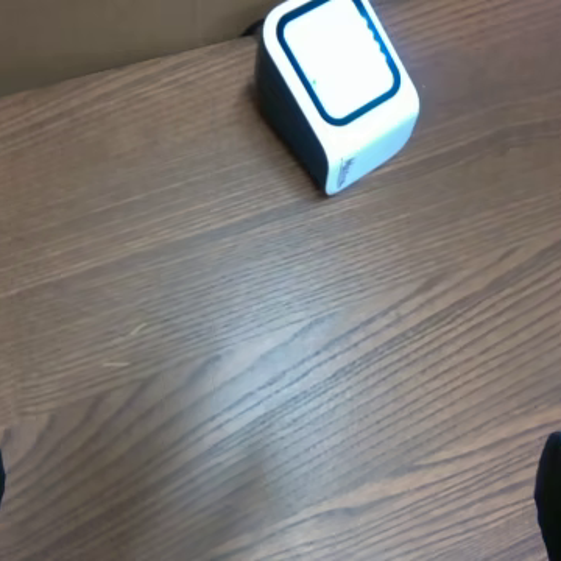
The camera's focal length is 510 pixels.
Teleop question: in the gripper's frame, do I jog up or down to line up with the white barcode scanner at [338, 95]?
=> up
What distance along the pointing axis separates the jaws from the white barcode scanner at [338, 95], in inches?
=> around 11.9 inches
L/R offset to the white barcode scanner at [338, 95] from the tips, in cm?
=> 5.3 centimeters to the right
